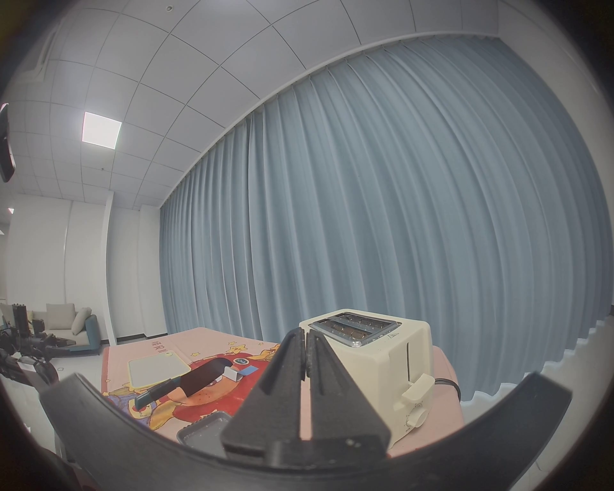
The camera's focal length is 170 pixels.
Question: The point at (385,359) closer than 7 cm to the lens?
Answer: No

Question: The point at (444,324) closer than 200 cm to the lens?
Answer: Yes

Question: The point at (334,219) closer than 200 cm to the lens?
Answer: Yes

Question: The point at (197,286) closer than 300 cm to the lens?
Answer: Yes

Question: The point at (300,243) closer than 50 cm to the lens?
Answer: No

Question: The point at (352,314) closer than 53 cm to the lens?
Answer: Yes

